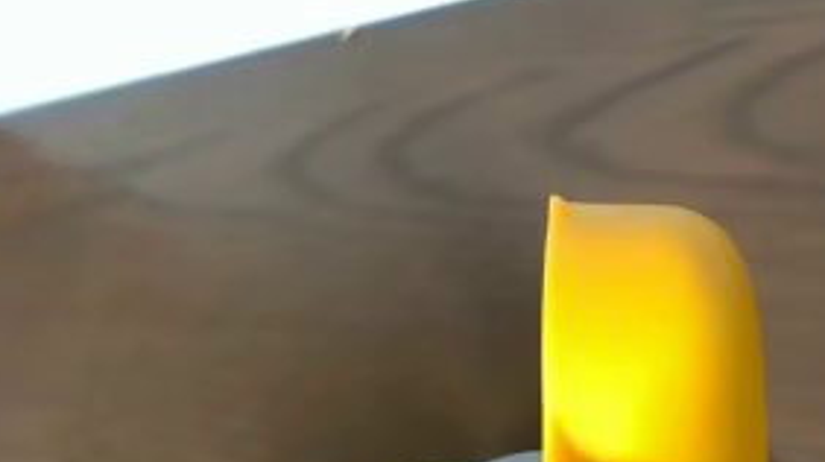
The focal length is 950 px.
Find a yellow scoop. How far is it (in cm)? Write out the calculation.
Position in the image: (650, 314)
Endpoints: (545, 400), (762, 400)
Size in the image = 762 - 545 = 217 px
Real size ≈ 2.9 cm
Distance from the camera = focal length * real size / size in the image = 950 * 2.9 / 217 = 12.7 cm
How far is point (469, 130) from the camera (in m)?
0.495
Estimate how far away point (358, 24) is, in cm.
59.9
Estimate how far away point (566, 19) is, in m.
0.492
